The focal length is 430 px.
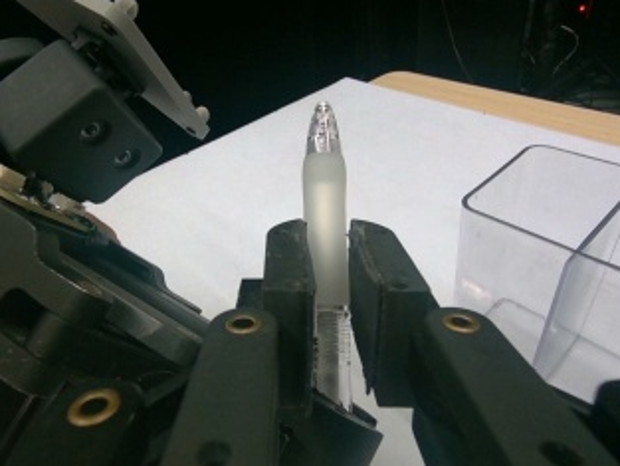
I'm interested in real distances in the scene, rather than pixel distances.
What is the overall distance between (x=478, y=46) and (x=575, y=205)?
140.1cm

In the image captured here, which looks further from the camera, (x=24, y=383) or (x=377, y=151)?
(x=377, y=151)

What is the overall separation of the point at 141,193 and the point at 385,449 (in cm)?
32.1

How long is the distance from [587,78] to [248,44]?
1.33 meters

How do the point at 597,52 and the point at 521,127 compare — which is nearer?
the point at 521,127

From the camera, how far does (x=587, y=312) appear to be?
0.15m

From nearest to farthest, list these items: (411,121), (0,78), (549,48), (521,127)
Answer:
(0,78)
(521,127)
(411,121)
(549,48)

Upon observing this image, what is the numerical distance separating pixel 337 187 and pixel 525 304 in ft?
0.36

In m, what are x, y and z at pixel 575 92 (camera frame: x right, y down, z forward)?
(1.022, -0.543, 1.703)

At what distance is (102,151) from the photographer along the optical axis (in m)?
0.11

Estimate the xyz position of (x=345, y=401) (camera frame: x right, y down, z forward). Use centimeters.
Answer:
(0.8, 3.9, 10.0)

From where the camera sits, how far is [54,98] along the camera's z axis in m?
0.09

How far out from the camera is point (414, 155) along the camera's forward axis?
1.307 ft

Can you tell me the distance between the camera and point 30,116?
3.56 inches

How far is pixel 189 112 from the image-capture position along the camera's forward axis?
138 mm

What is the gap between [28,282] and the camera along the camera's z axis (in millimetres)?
65

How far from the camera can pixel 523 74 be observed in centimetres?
156.4

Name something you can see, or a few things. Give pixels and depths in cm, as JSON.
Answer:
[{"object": "pen", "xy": [325, 207], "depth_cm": 10.7}]
